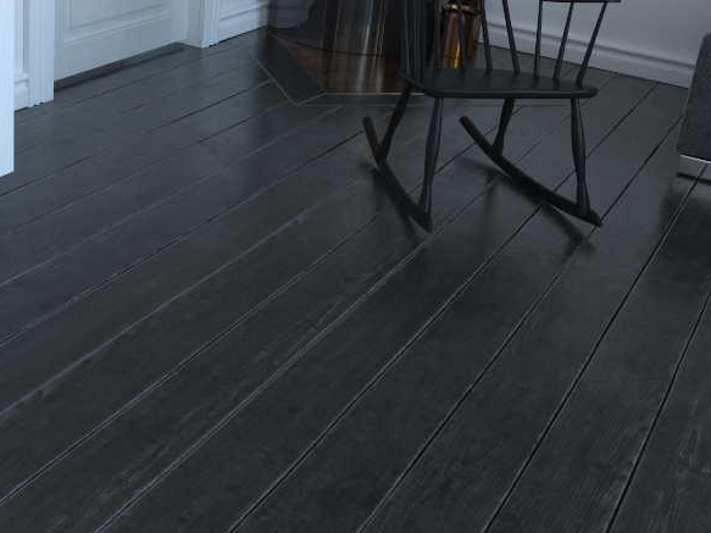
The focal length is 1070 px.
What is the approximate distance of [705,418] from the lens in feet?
7.56

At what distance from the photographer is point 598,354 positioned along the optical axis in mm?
2486

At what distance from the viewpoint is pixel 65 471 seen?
188cm

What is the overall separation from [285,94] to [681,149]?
1.38 m

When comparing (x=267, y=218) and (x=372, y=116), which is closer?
(x=267, y=218)

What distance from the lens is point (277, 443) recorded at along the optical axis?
2.03m

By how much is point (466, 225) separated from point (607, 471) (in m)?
1.08

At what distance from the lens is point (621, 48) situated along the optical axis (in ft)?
15.3

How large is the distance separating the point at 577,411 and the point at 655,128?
206cm

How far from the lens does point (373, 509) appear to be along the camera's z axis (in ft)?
6.25

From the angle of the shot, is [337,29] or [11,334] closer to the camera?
[11,334]

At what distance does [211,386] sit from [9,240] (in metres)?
0.78

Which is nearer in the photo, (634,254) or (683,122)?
(634,254)

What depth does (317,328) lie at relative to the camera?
7.96ft

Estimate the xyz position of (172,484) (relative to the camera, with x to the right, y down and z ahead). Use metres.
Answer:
(-0.32, 0.38, 1.89)

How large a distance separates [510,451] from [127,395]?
29.2 inches

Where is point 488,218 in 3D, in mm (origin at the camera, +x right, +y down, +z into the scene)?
(376, -138, 3097)

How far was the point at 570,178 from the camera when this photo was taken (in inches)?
136

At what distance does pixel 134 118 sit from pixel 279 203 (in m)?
0.77

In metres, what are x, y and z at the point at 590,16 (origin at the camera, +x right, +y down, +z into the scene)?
(1.02, -1.09, 4.68)

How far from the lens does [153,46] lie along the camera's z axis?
4.15 m

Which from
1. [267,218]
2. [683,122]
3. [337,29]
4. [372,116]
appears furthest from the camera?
[337,29]

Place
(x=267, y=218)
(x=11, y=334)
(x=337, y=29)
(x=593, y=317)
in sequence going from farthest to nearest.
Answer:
(x=337, y=29) → (x=267, y=218) → (x=593, y=317) → (x=11, y=334)
